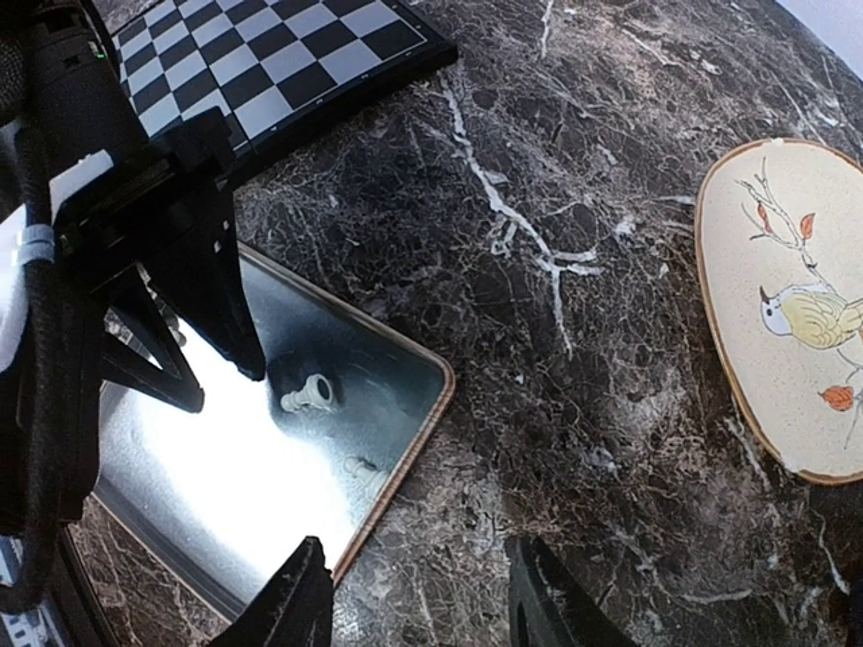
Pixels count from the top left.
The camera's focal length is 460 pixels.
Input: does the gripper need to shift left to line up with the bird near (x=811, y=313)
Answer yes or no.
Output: No.
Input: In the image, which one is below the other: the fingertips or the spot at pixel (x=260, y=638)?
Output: In the image, the spot at pixel (x=260, y=638) is below the fingertips.
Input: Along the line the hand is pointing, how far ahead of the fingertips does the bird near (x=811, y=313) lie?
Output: Close to 11.2 cm.
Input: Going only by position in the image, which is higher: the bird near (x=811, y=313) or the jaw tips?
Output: The bird near (x=811, y=313) is higher in the image.
